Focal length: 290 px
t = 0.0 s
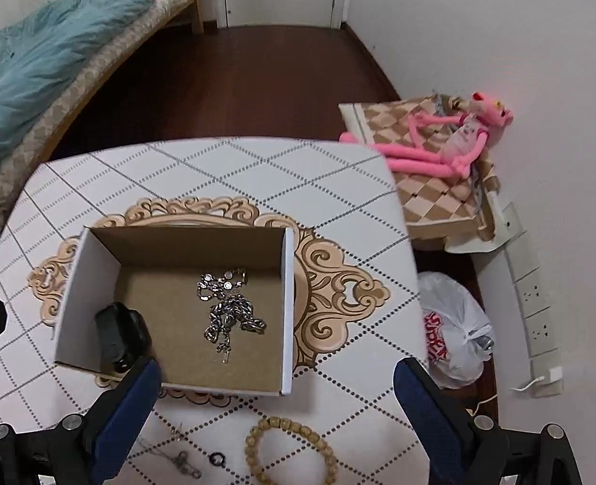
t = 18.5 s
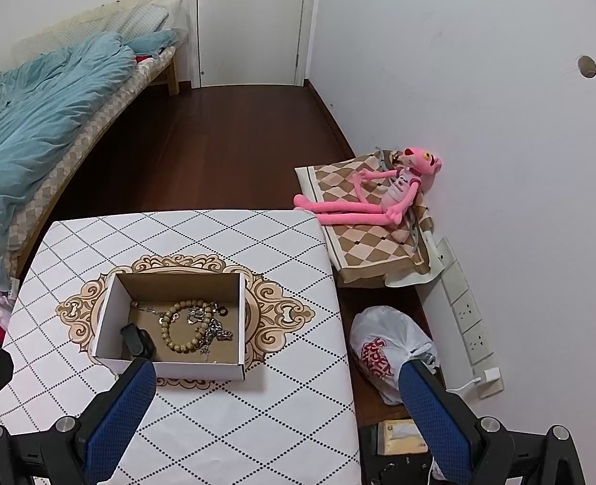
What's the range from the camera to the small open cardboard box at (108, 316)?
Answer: approx. 30.4 centimetres
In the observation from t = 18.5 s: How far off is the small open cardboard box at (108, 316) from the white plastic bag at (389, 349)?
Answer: approx. 61.4 centimetres
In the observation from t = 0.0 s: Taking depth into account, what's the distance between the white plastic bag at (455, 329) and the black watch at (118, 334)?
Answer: approx. 59.6 centimetres
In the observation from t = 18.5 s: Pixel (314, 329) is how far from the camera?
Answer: approx. 39.9 centimetres
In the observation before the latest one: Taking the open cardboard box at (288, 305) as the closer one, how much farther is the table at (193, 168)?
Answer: approx. 15.4 centimetres
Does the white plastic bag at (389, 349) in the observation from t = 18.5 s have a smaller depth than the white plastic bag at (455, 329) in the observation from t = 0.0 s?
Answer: no
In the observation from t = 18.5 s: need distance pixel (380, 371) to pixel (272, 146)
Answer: approx. 129.0 centimetres
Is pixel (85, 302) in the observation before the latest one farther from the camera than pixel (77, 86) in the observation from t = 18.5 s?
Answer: no
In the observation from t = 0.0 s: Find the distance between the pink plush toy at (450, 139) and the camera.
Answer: approx. 66.2 centimetres
